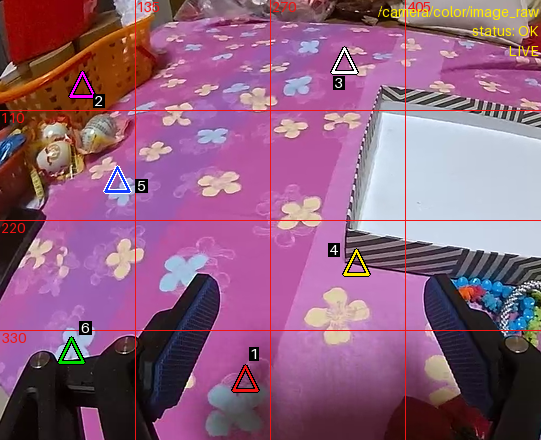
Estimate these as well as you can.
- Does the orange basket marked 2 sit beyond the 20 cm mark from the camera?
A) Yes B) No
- A
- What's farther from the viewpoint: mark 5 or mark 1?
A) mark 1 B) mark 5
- B
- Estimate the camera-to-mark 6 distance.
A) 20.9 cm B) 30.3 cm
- A
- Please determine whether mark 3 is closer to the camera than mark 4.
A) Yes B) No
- B
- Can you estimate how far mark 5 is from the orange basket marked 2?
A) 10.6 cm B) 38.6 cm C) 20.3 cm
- C
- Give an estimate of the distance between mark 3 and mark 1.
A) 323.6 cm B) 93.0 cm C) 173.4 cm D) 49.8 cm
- D
